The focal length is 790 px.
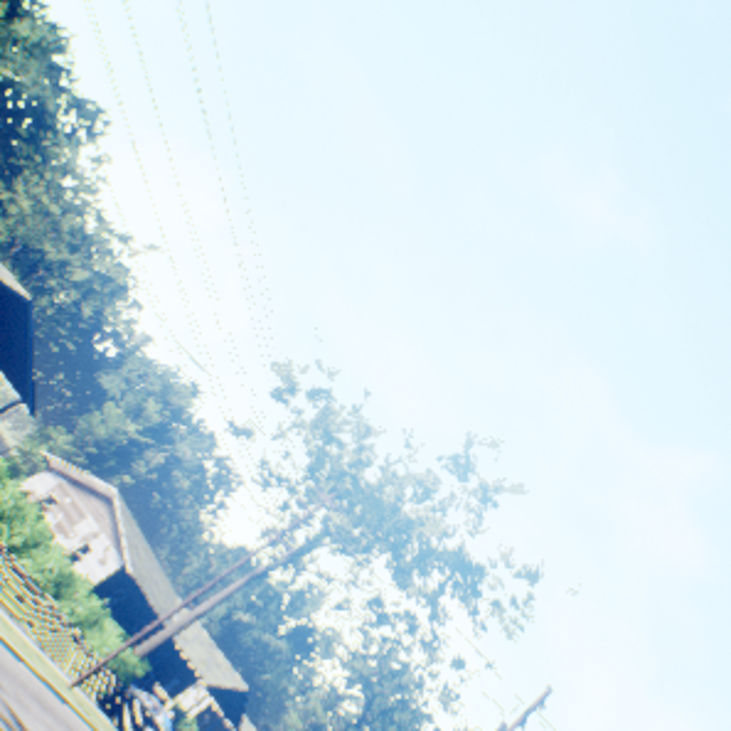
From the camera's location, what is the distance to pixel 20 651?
24603 mm

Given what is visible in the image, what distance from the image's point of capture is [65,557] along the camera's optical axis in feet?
129

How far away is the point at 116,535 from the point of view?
5313 cm

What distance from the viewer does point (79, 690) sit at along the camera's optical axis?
31.8 m

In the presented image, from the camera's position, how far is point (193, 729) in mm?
63789

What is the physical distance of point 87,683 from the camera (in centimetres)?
3355

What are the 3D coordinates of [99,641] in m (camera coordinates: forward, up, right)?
(36.00, -12.23, -11.36)

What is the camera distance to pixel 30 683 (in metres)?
23.3

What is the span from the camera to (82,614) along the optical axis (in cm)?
3697

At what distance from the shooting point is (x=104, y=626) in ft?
121

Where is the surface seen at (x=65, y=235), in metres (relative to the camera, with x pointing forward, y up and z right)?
(82.24, 12.61, -28.79)
